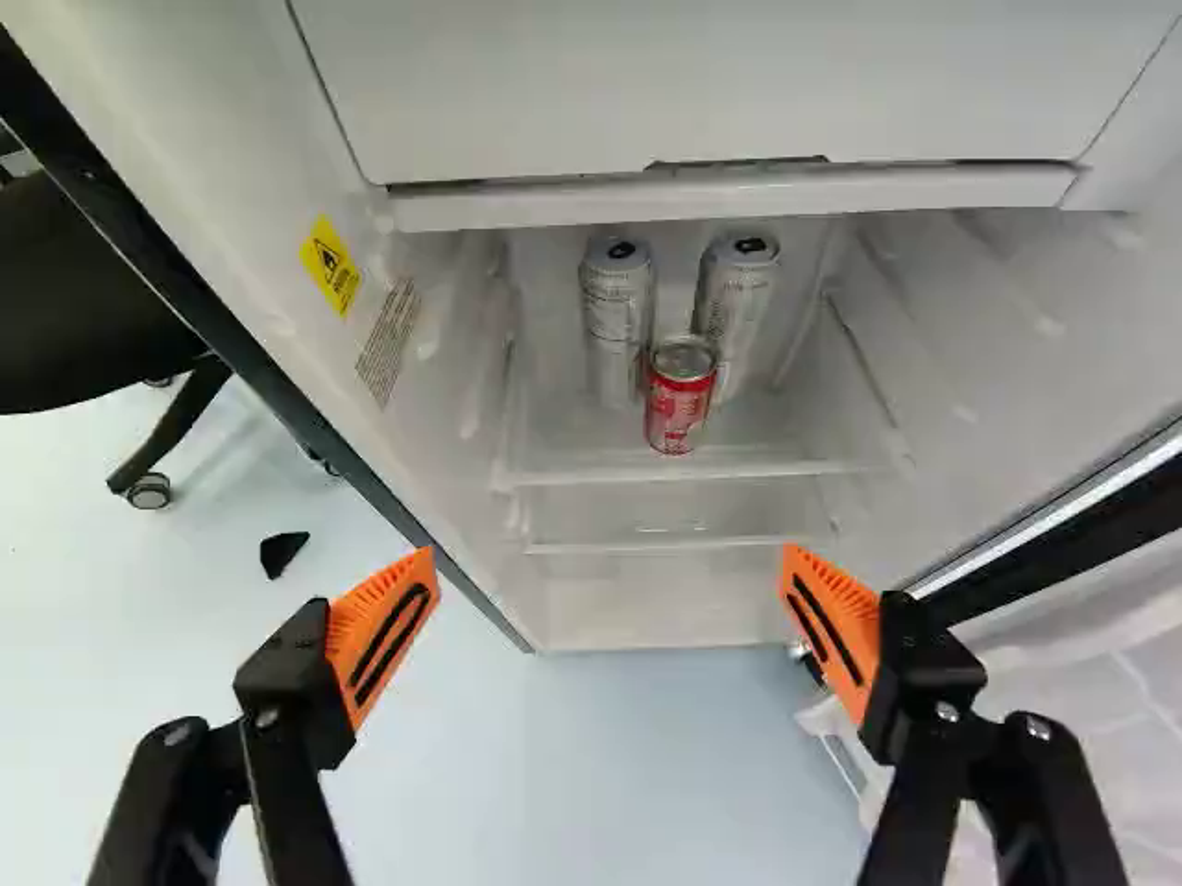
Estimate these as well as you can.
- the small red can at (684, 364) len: 10.7 centimeters
